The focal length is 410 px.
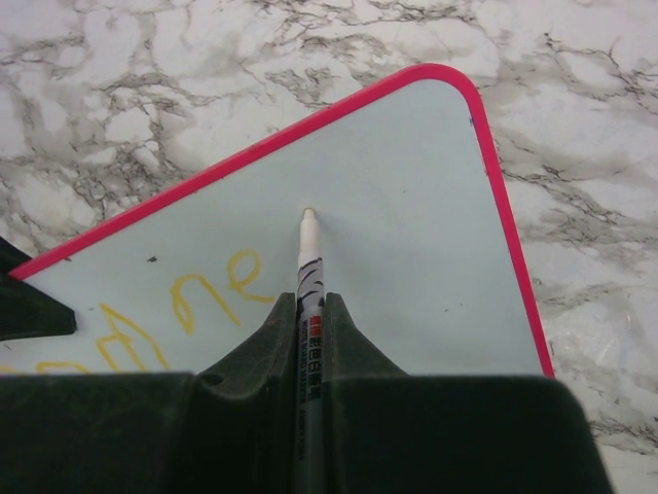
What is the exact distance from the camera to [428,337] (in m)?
0.23

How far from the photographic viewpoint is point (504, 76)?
13.79 inches

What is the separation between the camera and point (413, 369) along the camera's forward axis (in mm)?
235

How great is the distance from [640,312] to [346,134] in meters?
0.28

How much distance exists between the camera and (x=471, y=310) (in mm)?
219

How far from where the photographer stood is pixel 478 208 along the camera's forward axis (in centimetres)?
18.9

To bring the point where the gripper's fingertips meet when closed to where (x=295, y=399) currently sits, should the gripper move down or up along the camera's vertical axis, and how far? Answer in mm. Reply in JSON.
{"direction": "down", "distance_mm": 19}

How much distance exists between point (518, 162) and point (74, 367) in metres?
0.35

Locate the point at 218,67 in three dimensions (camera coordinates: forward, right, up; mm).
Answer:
(413, -117, 187)

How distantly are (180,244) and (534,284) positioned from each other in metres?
0.27

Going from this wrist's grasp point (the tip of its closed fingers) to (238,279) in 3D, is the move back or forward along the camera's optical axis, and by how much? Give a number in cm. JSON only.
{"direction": "forward", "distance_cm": 4.7}

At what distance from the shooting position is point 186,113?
41.2 centimetres

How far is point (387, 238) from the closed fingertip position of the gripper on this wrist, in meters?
0.06

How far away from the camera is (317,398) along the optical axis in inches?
3.89

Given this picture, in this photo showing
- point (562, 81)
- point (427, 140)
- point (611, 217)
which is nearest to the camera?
point (427, 140)

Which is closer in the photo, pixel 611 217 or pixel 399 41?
pixel 611 217

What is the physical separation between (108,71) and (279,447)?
49.0cm

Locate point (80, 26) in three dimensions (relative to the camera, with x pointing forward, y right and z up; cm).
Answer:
(46.0, -29.0, 25.7)

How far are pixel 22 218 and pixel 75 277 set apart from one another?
1.096 feet

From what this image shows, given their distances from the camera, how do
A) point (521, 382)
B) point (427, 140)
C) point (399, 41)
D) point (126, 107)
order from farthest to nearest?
point (126, 107) → point (399, 41) → point (427, 140) → point (521, 382)

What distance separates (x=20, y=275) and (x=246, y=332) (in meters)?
0.11

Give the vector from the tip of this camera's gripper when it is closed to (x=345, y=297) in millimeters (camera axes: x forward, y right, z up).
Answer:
(58, 13, -5)

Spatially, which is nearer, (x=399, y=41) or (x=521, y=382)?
(x=521, y=382)

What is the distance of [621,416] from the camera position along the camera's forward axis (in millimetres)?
295

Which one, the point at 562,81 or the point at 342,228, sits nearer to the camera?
the point at 342,228

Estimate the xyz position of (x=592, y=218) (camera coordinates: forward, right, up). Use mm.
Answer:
(319, 208, 24)

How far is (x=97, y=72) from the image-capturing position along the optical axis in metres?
0.45
